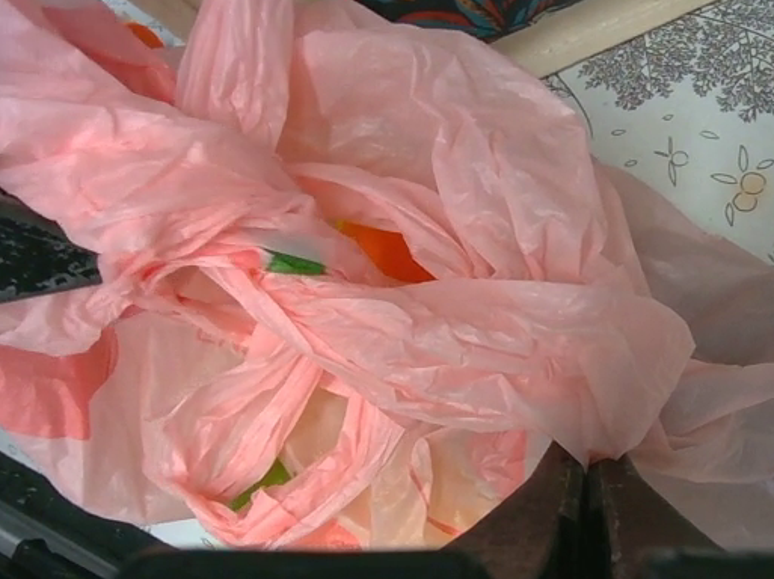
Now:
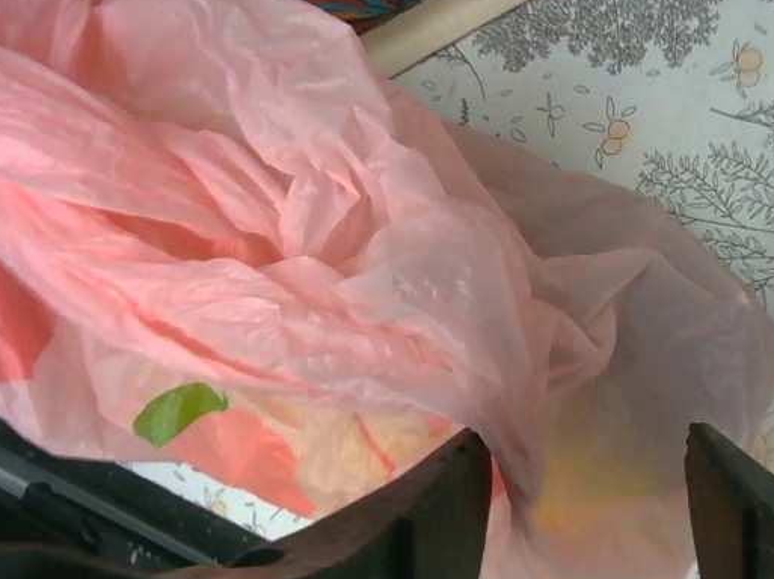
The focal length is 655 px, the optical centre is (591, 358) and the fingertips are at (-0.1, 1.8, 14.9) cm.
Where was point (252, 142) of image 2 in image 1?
[445, 199]
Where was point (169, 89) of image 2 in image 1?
[355, 126]
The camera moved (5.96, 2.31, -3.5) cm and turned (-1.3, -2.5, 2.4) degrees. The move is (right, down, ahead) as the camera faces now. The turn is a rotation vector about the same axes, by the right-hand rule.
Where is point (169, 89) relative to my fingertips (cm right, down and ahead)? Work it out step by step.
In image 1: (355, 126)
Lens distortion: small
Corrected for the turn = (355, 126) rotated by (1.3, 2.5, -2.4) degrees = (375, 122)
Parallax in x = 375 - 169 = 206 px
Pixels from centre = 375 - 591 = -216 px
Depth = (focal length × move right - pixels from centre × move ahead) / parallax = (655 × 5.96 - (-216) × (-3.5)) / 206 = (3903.8 - 756) / 206 = 3147.8 / 206 = 15.3 cm
Right of the camera = (x - centre x) × depth / focal length = (169 - 591) × 15.3 / 655 = -9.9 cm
Down from the camera = (y - centre y) × depth / focal length = (89 - 358) × 15.3 / 655 = -6.3 cm
From the fingertips = (right, down, depth) - fingertips = (-9.9, -6.3, 15.3) - (-0.1, 1.8, 14.9) = (-9.8, -8.1, 0.4) cm
Would the fingertips close on that exact spot? no
